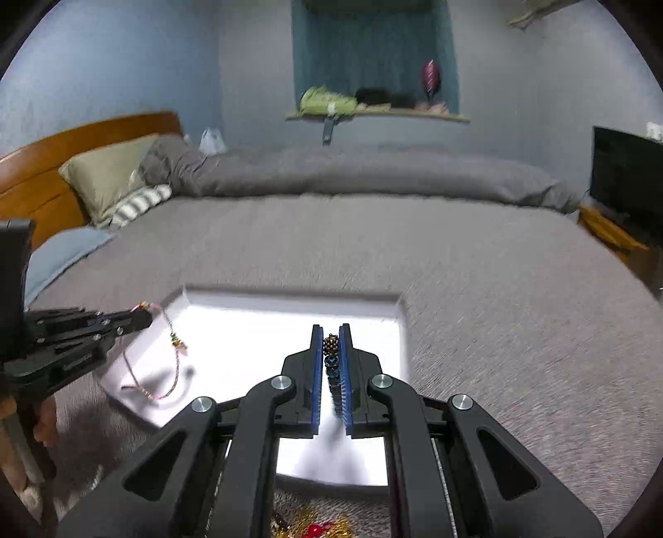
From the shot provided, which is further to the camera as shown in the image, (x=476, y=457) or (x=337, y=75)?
(x=337, y=75)

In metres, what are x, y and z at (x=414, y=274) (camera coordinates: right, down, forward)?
(0.127, 0.004, 0.359)

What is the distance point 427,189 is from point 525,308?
1.662 ft

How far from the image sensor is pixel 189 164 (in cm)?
90.1

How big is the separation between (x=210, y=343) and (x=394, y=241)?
0.347 meters

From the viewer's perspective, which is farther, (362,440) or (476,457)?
(362,440)

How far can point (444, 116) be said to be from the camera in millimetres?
1729

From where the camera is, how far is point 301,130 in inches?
79.81

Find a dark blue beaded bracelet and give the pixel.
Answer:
(332, 361)

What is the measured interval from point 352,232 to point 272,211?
0.274 metres

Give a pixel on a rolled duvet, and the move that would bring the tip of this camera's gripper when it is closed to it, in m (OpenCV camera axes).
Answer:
(373, 174), offset (0.132, -0.321, 0.576)

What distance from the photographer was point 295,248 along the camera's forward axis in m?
0.462

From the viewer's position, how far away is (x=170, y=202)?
94.8 cm

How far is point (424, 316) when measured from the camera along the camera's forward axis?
0.279m

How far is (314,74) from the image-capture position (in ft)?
6.467

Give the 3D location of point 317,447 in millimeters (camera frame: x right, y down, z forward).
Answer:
(-8, 132, 158)

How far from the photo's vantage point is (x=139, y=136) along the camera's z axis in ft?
3.554

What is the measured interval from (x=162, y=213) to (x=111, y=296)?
56.8 centimetres

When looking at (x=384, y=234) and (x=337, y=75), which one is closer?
(x=384, y=234)
